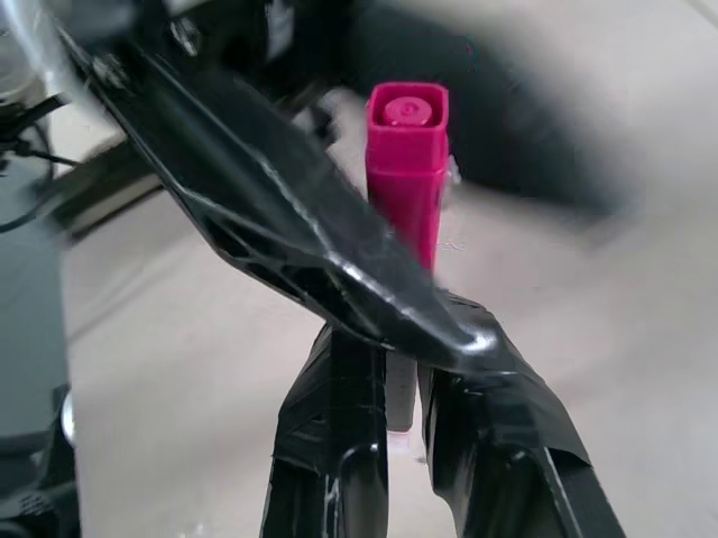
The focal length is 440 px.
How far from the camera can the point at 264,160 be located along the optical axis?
0.206 feet

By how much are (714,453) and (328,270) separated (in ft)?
0.54

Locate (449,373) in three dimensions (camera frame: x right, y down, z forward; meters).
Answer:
(0.015, 0.016, 0.067)

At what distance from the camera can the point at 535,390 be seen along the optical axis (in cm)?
6.3

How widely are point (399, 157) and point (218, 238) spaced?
0.03 meters

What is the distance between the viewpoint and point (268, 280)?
0.212 feet

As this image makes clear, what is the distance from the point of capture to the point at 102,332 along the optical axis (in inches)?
9.96

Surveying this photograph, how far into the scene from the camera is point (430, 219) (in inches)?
2.97

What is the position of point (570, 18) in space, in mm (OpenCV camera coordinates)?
(94, -108, 188)

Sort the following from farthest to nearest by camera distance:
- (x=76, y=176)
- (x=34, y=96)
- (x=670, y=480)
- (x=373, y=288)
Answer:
(x=76, y=176), (x=34, y=96), (x=670, y=480), (x=373, y=288)

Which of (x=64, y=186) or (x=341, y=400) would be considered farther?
(x=64, y=186)

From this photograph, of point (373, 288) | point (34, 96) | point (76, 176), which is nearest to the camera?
point (373, 288)

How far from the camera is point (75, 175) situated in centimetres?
27.9

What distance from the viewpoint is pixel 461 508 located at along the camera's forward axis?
2.51 inches

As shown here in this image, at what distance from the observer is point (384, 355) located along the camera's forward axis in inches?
2.87

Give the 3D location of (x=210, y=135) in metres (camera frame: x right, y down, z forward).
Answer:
(-0.021, -0.019, 0.064)

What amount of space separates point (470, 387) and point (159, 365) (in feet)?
0.69

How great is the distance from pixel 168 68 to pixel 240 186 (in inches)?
0.94

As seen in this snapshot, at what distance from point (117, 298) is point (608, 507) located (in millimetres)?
267

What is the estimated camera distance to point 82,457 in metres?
0.22

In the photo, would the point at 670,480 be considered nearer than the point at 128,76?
No

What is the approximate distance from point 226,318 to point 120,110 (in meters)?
0.17

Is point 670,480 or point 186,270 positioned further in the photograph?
point 186,270
